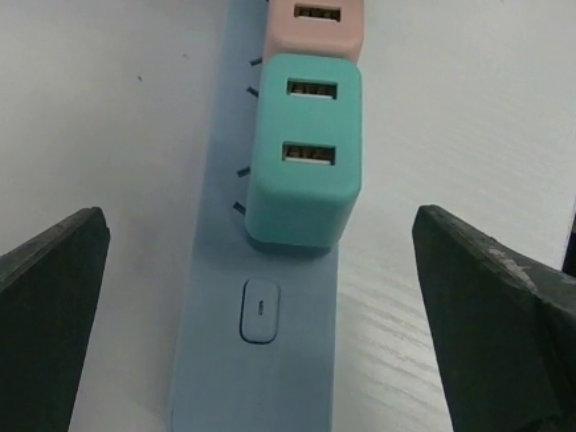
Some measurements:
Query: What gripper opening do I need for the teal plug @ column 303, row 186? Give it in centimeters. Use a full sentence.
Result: The teal plug @ column 303, row 186 has a width of 2.5 centimeters.
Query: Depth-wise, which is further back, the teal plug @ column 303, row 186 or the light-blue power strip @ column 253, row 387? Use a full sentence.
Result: In this photo, of the teal plug @ column 303, row 186 and the light-blue power strip @ column 253, row 387, the more distant one is the light-blue power strip.
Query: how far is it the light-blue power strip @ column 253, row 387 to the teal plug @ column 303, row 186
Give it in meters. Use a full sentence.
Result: The teal plug @ column 303, row 186 lies at a distance from the light-blue power strip @ column 253, row 387 of about 0.060 meters.
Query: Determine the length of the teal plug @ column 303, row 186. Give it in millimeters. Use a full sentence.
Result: The maximum extent of the teal plug @ column 303, row 186 is roughly 49 millimeters.
